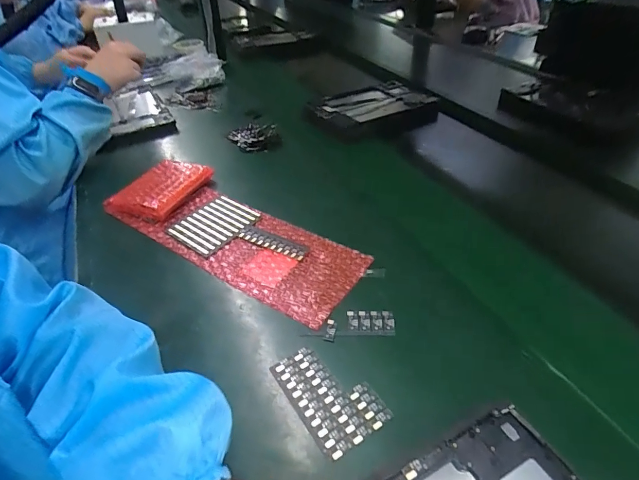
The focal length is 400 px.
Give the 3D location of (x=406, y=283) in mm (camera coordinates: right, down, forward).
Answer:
(92, 45, 420)

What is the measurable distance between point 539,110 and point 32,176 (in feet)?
2.94

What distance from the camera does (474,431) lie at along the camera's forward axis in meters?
0.29

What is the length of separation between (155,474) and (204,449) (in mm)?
30

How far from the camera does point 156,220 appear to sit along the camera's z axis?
532 mm

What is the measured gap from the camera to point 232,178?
76.3 centimetres

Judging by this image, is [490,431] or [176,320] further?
[176,320]

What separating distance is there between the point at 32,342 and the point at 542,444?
370mm

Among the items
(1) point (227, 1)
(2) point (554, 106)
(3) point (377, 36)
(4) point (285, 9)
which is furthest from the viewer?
(1) point (227, 1)

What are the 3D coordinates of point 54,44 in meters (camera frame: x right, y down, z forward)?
(-0.807, -0.597, 1.209)

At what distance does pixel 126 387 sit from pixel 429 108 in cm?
70.4

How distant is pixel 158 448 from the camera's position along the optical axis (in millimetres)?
235

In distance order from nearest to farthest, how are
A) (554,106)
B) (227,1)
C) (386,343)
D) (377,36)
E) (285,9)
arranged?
(386,343) < (554,106) < (377,36) < (285,9) < (227,1)

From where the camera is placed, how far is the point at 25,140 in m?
0.55

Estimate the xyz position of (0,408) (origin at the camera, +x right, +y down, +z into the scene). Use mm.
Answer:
(-209, 110, 260)

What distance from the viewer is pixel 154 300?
1.420ft

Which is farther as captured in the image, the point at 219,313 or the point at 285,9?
the point at 285,9

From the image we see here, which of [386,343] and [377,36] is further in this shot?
[377,36]

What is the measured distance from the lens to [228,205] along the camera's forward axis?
0.55 m

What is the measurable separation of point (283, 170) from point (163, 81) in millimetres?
484

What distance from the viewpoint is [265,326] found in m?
0.40

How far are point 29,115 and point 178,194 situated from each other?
0.24m

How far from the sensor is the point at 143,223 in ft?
1.74
